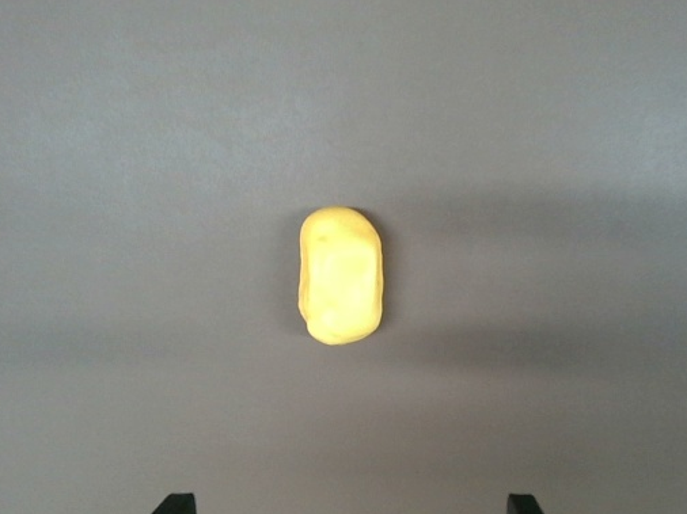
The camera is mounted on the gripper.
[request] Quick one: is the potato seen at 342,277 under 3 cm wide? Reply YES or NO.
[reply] NO
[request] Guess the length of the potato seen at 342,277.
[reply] 8.8 cm
